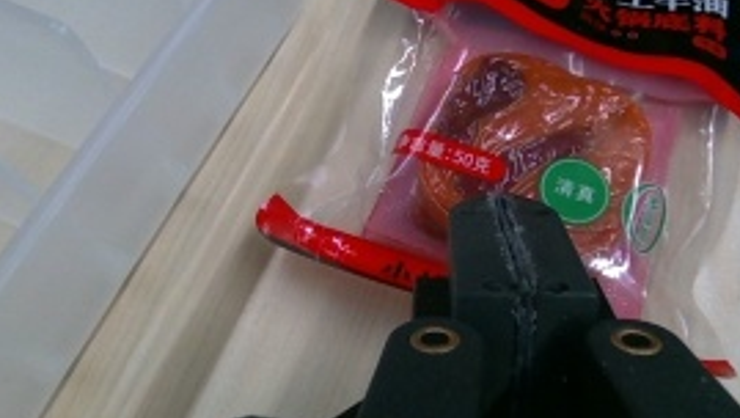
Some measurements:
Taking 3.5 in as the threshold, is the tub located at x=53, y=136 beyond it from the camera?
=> Yes.
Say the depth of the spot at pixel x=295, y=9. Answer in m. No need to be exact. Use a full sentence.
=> The spot at pixel x=295, y=9 has a depth from the camera of 0.18 m.
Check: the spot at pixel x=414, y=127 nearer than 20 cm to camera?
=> Yes.
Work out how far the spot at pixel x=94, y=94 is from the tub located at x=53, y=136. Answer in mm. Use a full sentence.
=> The spot at pixel x=94, y=94 and the tub located at x=53, y=136 sit about 16 mm from each other.
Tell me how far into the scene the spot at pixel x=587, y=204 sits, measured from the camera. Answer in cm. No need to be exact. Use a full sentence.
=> From the viewpoint of this photo, the spot at pixel x=587, y=204 is 14 cm away.
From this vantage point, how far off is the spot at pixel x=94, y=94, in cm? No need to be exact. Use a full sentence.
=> The spot at pixel x=94, y=94 appears at a camera distance of 18 cm.
